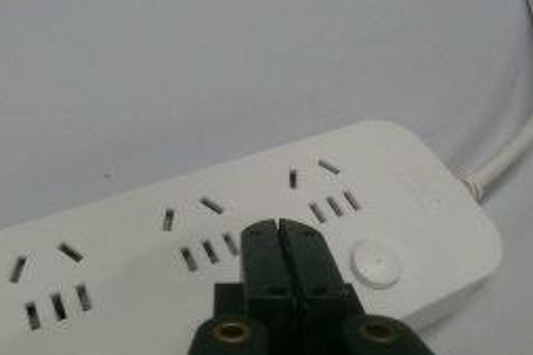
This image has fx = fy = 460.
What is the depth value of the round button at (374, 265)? about 129 millimeters
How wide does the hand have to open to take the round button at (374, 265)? about 14 millimeters
